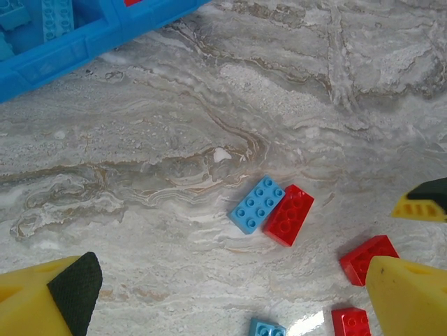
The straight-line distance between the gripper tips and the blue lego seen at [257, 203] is 21 cm.
